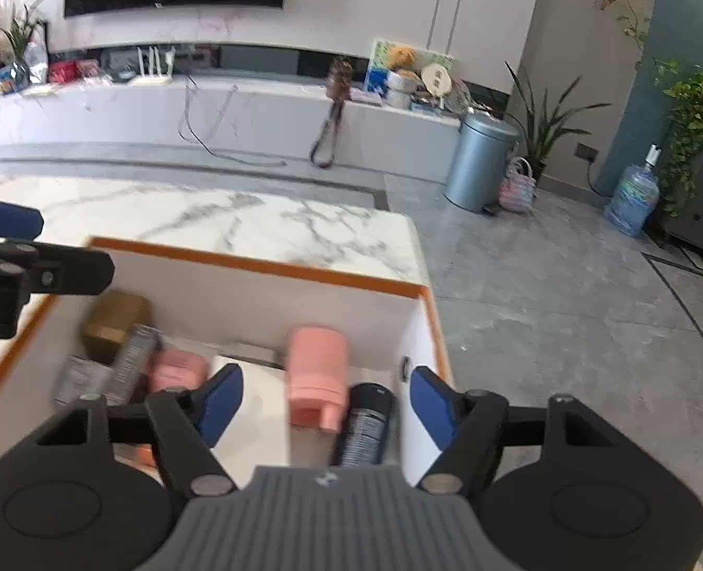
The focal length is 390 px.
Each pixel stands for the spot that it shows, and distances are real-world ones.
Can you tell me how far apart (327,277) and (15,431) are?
0.27 meters

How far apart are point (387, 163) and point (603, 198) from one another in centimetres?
149.2

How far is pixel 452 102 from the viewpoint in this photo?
5.570 ft

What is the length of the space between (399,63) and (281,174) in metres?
0.77

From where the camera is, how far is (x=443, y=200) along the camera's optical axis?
1.68 m

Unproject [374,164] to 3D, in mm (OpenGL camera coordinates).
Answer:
(111, 558, -1753)

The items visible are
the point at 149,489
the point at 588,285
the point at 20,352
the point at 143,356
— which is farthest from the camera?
the point at 588,285

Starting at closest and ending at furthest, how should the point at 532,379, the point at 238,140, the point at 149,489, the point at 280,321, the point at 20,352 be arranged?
the point at 149,489 < the point at 20,352 < the point at 280,321 < the point at 532,379 < the point at 238,140

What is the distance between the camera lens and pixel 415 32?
1558 millimetres

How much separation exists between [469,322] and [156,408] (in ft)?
3.57

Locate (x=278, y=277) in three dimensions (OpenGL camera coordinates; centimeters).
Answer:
(-5.8, 0.6, -30.5)

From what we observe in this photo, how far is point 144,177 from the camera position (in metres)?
1.40

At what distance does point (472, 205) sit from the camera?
1.64 meters

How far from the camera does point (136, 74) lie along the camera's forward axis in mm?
1541

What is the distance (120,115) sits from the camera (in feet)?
4.96

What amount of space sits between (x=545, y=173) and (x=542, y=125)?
44.1 centimetres

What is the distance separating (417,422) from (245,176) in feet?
4.75

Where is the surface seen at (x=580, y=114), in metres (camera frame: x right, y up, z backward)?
(1.307, 0.951, -1.785)

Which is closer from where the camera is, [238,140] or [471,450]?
[471,450]

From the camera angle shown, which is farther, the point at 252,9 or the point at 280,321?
the point at 252,9

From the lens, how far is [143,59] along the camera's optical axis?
1.52 metres

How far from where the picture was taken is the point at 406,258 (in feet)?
1.79

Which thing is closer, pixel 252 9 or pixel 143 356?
pixel 143 356
